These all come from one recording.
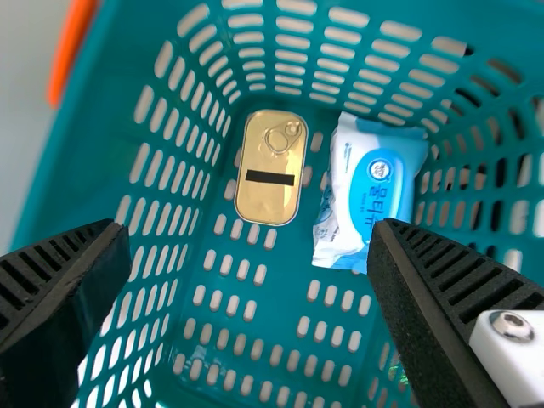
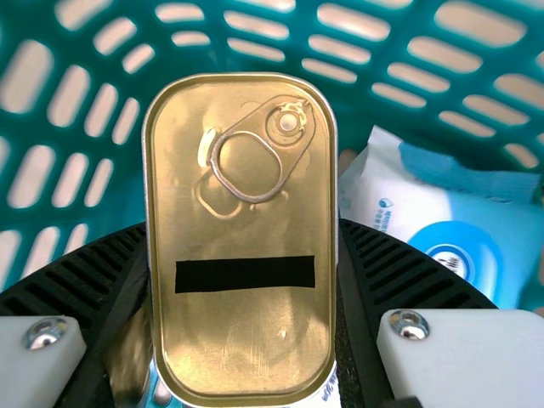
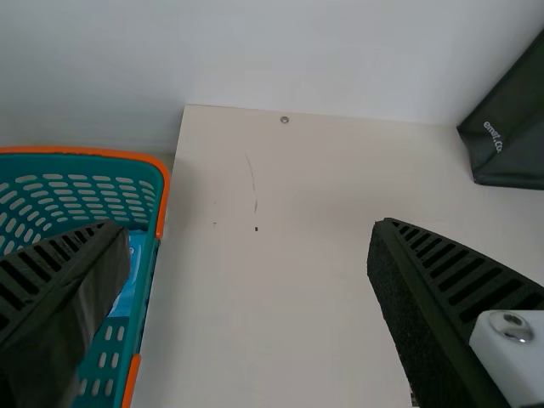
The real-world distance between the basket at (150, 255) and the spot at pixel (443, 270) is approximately 35 centimetres.
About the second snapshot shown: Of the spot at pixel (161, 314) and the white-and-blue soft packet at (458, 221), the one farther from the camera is the white-and-blue soft packet at (458, 221).
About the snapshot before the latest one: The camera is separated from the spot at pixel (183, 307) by 10 centimetres.
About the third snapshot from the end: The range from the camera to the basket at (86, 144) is 15 centimetres.
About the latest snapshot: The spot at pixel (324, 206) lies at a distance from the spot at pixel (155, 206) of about 23 centimetres.
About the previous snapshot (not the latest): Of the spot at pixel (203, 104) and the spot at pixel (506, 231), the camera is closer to the spot at pixel (203, 104).
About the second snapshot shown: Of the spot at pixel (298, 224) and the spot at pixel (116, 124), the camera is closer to the spot at pixel (298, 224).
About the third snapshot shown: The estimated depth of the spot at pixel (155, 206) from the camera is 40 centimetres.
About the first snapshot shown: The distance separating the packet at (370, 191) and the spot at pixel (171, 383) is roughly 27 centimetres.
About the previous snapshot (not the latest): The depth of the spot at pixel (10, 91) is 9 centimetres.
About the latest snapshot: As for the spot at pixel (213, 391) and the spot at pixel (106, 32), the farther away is the spot at pixel (106, 32).
